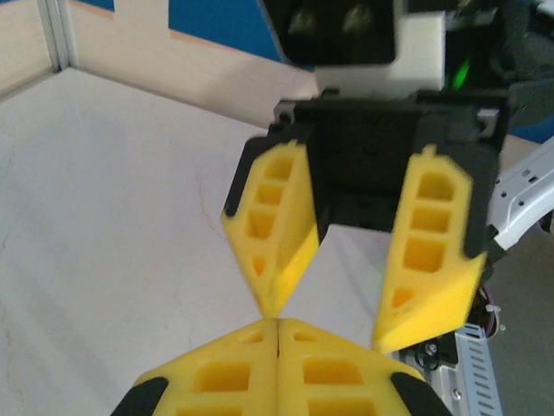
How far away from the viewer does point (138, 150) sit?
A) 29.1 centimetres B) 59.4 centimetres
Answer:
B
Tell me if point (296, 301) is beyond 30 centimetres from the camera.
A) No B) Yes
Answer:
B
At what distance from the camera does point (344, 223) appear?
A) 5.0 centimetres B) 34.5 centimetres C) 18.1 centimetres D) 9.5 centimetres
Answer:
C
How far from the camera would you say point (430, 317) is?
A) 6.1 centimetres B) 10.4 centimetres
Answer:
B
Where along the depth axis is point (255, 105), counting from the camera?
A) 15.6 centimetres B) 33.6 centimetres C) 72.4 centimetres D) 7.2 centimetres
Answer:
C
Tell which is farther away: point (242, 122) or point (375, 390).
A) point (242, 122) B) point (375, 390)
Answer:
A
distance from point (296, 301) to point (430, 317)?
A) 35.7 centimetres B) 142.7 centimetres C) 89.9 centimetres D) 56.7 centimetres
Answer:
A
